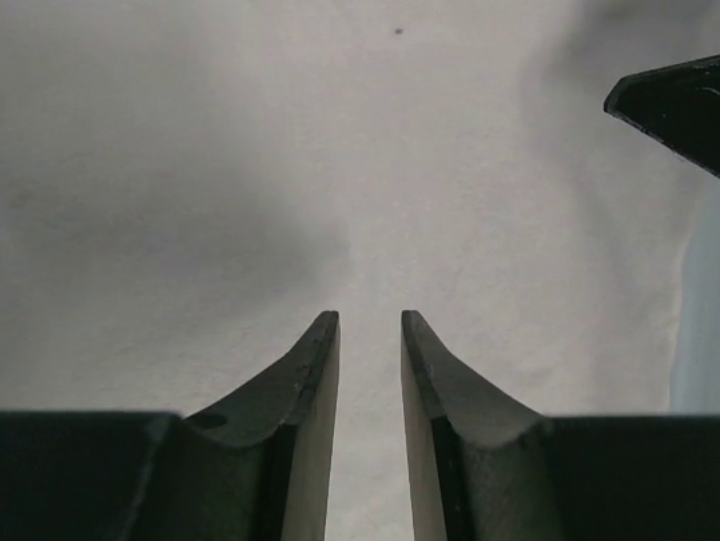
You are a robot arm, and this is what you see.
1. Need depth of point column 291, row 6 from the camera.
14.3 cm
2. Point column 679, row 124 is less than 9 cm from camera, true? Reply YES or NO.
NO
3. Order point column 341, row 285 and point column 693, row 442 by distance to the camera: which is closest?
Point column 693, row 442
4. How far into the scene is point column 301, row 472, counting from the camera?
8.6 cm
5. Give me the depth of point column 468, row 330.
22.2 cm
6. Find the distance between point column 0, row 350 and the camera.
12.7 cm
7. I need the actual distance from point column 468, row 330 to point column 291, row 6, not the on-screen one.
14.2 cm
